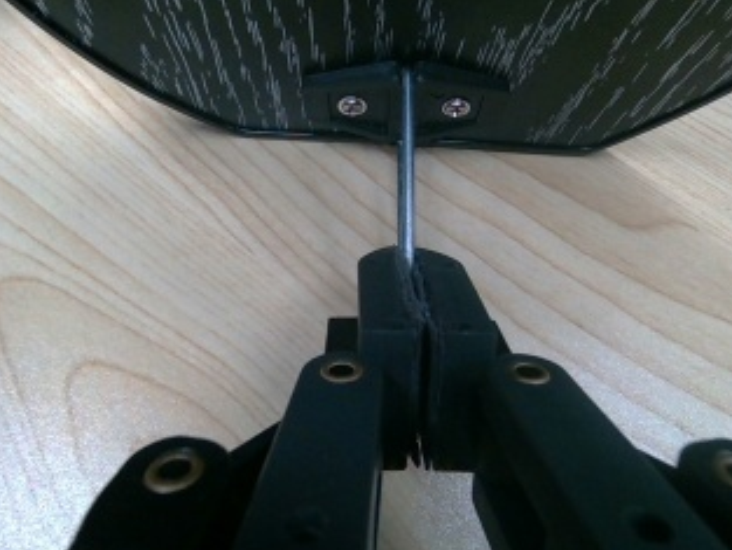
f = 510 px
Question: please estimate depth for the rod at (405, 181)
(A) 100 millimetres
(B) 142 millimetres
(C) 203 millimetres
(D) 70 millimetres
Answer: (A) 100 millimetres

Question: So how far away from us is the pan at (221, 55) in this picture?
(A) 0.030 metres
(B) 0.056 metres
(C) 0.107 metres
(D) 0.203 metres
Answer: (C) 0.107 metres

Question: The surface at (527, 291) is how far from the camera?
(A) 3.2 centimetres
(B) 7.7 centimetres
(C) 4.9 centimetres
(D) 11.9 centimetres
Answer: (D) 11.9 centimetres

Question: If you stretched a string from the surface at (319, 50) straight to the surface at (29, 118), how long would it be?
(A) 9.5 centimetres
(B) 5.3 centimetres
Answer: (A) 9.5 centimetres

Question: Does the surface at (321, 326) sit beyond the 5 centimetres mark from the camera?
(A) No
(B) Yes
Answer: (B) Yes

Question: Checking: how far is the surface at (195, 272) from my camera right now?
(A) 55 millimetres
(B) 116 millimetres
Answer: (B) 116 millimetres

